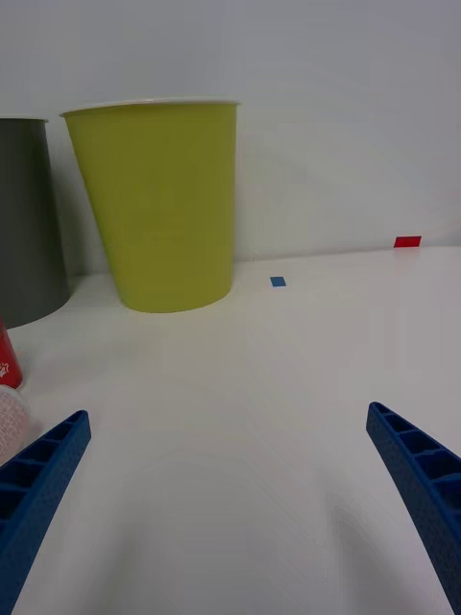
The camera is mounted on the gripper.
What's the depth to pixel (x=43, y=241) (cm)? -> Roughly 46.0 cm.
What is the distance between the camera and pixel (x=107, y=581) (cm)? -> 18.5 cm.
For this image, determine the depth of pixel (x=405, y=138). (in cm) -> Depth: 56.3 cm.
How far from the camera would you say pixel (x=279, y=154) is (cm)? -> About 55.9 cm.
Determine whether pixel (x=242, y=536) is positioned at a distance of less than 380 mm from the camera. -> yes
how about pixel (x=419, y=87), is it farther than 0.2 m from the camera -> yes
